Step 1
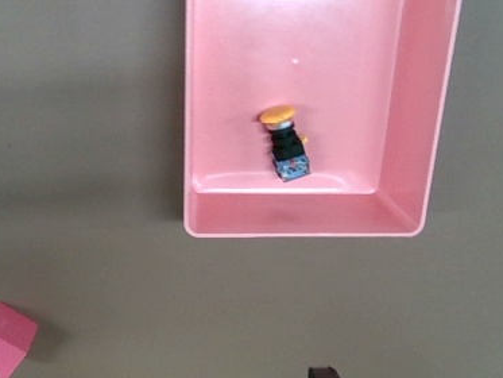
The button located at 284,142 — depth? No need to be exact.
~576 mm.
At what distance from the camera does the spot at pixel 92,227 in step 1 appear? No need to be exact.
~602 mm.
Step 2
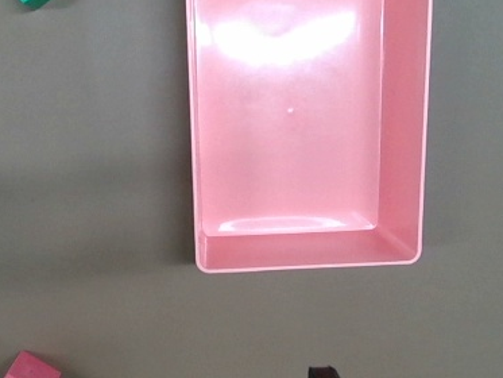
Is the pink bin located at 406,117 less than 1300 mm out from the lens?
Yes.
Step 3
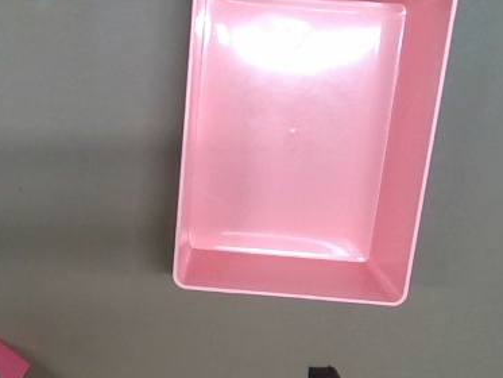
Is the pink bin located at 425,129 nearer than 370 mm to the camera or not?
No.
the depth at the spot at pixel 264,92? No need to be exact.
~596 mm.
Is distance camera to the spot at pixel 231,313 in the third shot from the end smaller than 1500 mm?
Yes.
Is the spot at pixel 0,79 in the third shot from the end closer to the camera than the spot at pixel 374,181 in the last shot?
Yes.
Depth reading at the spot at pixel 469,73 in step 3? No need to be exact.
~608 mm.
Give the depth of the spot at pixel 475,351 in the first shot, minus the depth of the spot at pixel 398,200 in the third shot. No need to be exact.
150 mm.
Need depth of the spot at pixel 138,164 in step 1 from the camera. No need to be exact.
~585 mm.
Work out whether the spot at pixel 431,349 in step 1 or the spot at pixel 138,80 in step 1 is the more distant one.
The spot at pixel 431,349 in step 1.
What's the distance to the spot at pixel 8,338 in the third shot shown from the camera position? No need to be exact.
~640 mm.
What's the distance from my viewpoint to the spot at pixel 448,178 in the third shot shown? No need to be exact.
~633 mm.
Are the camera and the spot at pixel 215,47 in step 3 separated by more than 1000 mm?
No.
